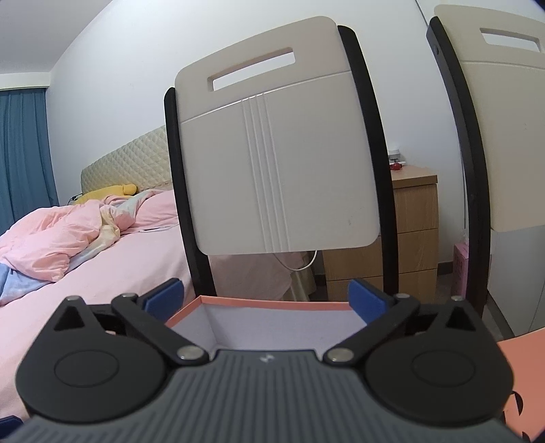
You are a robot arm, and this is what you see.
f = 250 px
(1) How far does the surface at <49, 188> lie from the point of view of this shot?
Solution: Its depth is about 211.0 centimetres.
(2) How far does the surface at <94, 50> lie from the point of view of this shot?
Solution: Its depth is about 154.4 centimetres.
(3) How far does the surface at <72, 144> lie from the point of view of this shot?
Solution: Its depth is about 187.4 centimetres.
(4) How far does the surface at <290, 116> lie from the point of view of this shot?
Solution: Its depth is about 32.4 centimetres.
